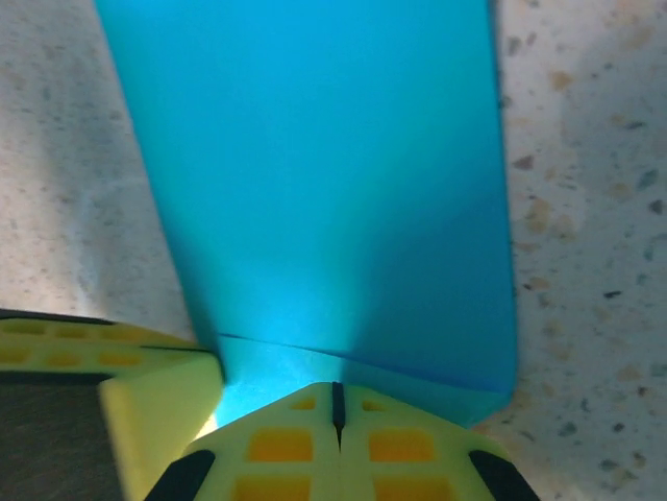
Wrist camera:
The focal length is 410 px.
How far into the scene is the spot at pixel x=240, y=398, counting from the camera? Roughly 125 millimetres.
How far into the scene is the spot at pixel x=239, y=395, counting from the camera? Roughly 125 millimetres.
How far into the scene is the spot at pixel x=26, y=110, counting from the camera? Roughly 157 millimetres.
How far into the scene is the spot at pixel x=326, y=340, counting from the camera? Roughly 97 millimetres.
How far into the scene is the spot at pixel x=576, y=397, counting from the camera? Roughly 69 millimetres.
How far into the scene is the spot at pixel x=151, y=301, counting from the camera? Roughly 140 millimetres.
